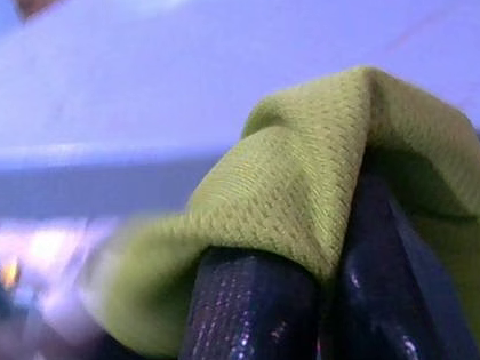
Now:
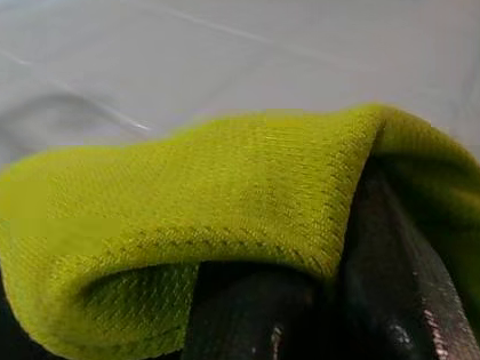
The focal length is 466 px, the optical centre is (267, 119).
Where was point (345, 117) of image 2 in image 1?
moved
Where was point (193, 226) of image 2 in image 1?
moved
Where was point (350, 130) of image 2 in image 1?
moved
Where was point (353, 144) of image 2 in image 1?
moved
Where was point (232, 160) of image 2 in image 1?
moved
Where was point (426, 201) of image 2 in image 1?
on the gripper
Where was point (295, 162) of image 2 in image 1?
moved
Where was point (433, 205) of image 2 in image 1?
on the gripper
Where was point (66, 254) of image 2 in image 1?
on the gripper
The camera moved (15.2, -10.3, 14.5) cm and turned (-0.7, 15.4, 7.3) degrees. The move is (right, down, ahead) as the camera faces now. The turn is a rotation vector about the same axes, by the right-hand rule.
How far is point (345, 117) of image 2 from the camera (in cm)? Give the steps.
In image 1: it moved, so can't triangulate
Depth by eye ≈ 7.9 cm
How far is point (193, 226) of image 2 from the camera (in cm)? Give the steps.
In image 1: it moved, so can't triangulate
Depth by eye ≈ 6.2 cm
